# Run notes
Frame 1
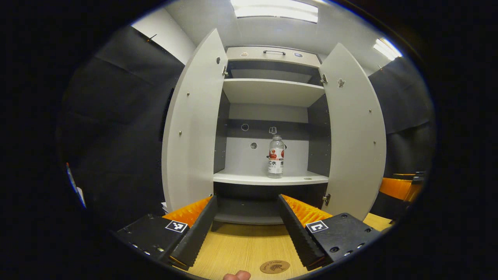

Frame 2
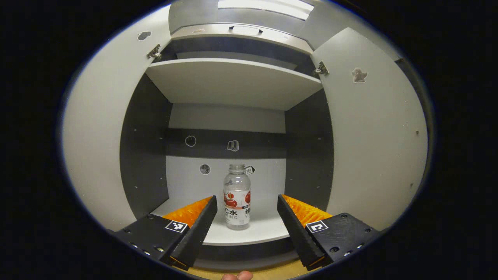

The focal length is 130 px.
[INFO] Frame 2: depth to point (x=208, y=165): 40.8 cm
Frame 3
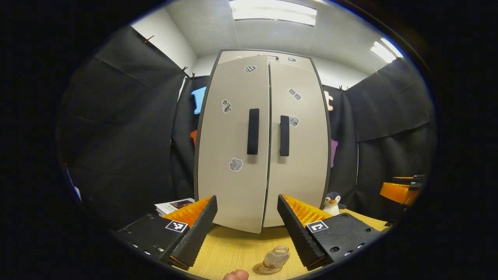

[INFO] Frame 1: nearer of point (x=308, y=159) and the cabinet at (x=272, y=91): The cabinet at (x=272, y=91)
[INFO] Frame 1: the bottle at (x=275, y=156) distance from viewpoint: 46.9 cm
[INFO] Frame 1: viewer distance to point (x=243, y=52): 47.3 cm
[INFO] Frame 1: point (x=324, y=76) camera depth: 41.6 cm
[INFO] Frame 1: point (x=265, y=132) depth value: 66.8 cm
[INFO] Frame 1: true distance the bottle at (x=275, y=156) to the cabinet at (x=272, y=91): 33.7 cm
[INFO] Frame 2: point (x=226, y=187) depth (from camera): 24.5 cm
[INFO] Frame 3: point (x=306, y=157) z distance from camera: 37.6 cm
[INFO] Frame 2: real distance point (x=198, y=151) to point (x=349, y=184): 44.7 cm
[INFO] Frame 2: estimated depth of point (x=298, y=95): 35.2 cm
